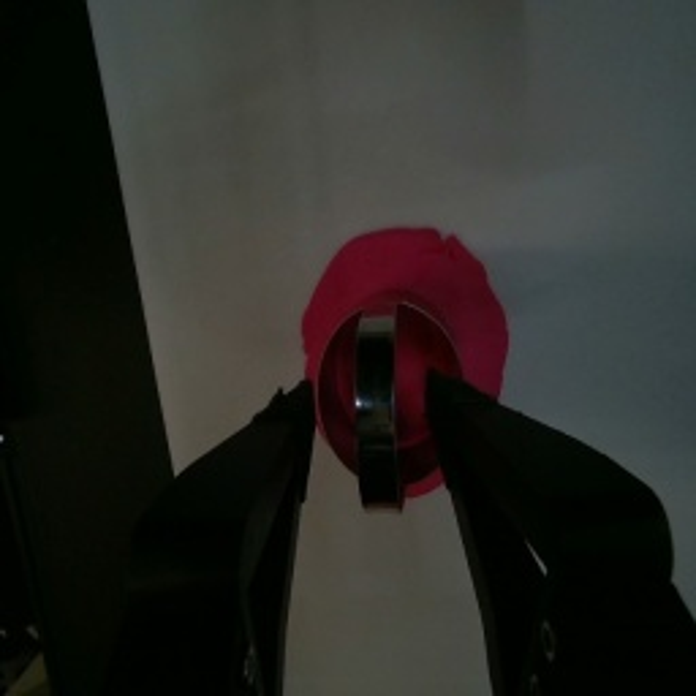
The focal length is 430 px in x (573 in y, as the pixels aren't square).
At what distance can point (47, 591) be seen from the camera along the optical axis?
0.27 meters

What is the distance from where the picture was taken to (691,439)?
0.20 meters

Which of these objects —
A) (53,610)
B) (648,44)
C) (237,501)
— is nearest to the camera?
(237,501)

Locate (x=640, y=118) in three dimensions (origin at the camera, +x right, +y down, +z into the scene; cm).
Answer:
(12.8, -7.5, 18.3)

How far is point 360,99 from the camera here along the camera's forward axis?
0.20 metres

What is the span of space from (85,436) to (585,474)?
0.26 m

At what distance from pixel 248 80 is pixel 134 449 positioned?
6.43 inches

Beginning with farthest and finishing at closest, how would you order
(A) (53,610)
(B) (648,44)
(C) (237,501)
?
(A) (53,610)
(B) (648,44)
(C) (237,501)

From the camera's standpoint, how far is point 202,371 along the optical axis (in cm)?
22.9

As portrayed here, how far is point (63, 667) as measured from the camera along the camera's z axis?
27.1 centimetres

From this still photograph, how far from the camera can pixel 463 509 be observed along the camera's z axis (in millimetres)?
116

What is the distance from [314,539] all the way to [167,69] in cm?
19.8

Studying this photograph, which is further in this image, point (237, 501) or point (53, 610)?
point (53, 610)

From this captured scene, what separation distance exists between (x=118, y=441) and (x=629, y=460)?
0.27 m

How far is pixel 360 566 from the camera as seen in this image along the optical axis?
0.23 m

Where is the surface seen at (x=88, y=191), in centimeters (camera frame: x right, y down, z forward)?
(-13.7, -6.3, 22.5)

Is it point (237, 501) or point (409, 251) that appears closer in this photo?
point (237, 501)

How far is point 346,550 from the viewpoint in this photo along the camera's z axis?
23.1 cm

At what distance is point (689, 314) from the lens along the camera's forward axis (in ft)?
0.63

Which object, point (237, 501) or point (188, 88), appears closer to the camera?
point (237, 501)

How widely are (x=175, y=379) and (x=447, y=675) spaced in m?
0.19

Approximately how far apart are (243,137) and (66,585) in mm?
232

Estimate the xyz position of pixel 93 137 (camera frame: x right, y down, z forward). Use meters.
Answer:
(-0.131, -0.083, 0.220)
